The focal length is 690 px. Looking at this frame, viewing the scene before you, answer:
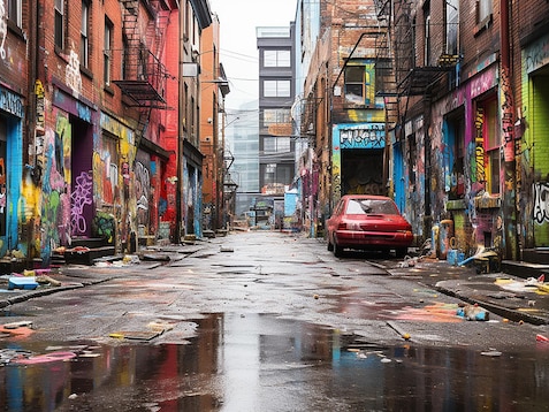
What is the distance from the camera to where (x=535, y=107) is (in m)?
12.5

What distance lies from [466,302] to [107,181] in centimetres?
1197

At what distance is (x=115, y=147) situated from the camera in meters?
19.7

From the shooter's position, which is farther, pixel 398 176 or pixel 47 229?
pixel 398 176

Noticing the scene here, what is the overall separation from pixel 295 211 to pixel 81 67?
4457 cm

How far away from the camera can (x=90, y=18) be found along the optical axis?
1711cm

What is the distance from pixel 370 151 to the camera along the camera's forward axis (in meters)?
35.6

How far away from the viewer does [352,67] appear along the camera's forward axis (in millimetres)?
33632

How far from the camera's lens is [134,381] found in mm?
4538

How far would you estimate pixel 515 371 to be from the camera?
5055 mm

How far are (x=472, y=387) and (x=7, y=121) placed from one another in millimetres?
10568

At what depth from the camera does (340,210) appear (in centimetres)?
2002

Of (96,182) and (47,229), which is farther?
(96,182)

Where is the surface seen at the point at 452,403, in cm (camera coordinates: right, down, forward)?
(105, 116, 411)

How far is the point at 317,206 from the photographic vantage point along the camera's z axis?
41.4 meters

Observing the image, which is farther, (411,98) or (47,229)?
(411,98)

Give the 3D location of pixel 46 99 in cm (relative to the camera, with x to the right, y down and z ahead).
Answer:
(-449, -210, 1359)

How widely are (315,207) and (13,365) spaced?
37.5m

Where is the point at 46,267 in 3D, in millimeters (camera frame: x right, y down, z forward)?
(-4480, 1211, 13552)

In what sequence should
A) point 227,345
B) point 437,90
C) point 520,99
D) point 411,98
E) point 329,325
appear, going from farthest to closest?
point 411,98, point 437,90, point 520,99, point 329,325, point 227,345

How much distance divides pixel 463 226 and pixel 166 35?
1686cm

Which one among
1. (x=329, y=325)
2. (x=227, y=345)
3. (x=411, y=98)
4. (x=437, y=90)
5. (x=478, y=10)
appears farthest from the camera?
(x=411, y=98)

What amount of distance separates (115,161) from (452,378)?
53.4 feet
